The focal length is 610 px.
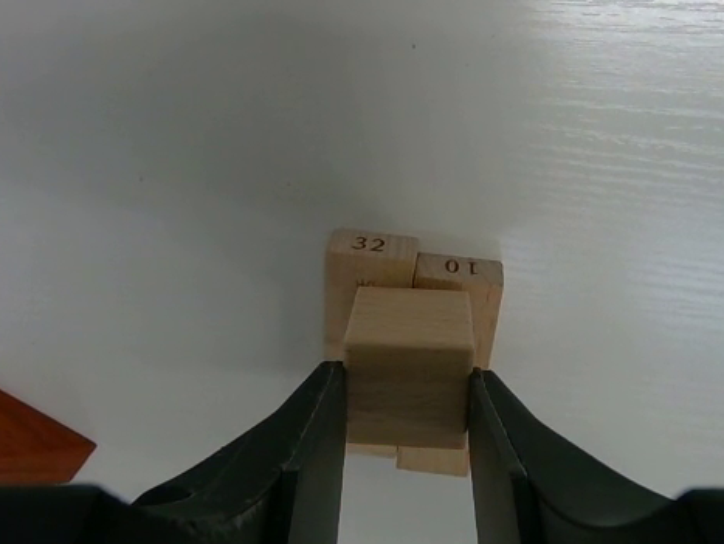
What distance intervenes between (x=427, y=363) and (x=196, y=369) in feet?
0.339

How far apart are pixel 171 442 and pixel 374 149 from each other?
138 millimetres

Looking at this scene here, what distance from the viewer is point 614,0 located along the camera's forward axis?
137 millimetres

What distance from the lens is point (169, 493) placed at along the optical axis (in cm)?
7.3

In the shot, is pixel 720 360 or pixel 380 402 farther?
pixel 720 360

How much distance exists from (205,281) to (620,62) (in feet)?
0.434

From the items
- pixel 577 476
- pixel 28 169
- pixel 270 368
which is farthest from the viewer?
pixel 270 368

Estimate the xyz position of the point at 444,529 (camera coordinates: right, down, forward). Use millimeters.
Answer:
(32, 100, 233)

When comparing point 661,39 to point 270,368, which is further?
point 270,368

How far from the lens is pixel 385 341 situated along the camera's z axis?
13.7 centimetres

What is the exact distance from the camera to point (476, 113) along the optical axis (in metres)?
0.154

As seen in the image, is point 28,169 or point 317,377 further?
point 28,169

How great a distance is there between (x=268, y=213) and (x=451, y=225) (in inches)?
2.06

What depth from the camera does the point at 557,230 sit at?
166 millimetres

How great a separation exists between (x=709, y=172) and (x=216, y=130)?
0.428 feet

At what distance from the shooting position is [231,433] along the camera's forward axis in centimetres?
22.4

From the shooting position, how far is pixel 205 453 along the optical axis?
0.231 m

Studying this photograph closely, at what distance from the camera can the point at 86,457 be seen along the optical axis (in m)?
0.240

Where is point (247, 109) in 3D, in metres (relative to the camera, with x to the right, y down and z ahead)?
(-0.030, -0.043, 0.164)

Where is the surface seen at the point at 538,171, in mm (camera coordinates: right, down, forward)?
(47, -27, 159)

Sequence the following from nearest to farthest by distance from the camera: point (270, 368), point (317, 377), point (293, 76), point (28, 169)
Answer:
1. point (317, 377)
2. point (293, 76)
3. point (28, 169)
4. point (270, 368)

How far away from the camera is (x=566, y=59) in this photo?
14.5 centimetres
